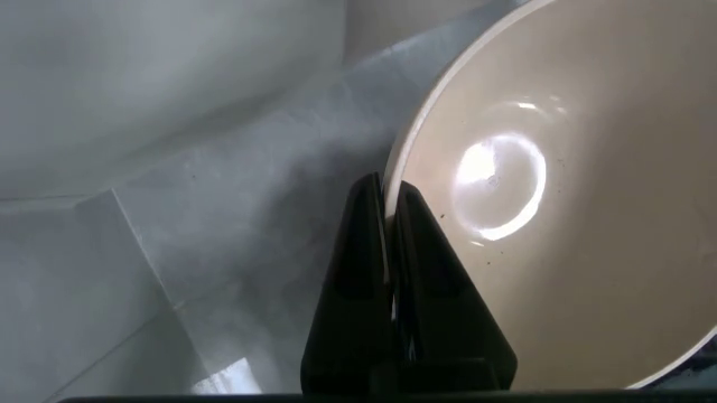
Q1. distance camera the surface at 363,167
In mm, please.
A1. 641 millimetres

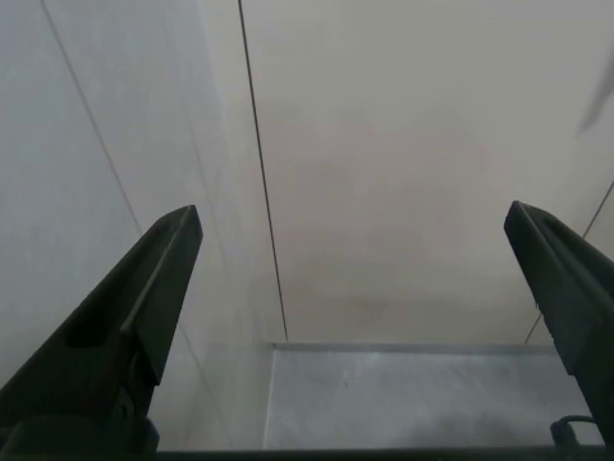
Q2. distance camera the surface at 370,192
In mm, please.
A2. 459 millimetres

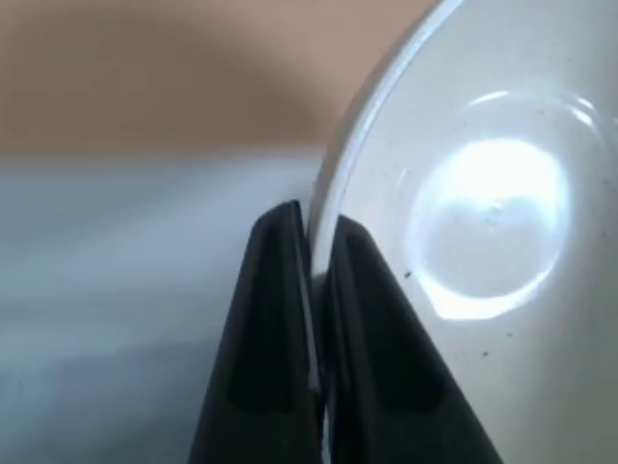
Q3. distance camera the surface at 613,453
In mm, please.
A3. 156 millimetres

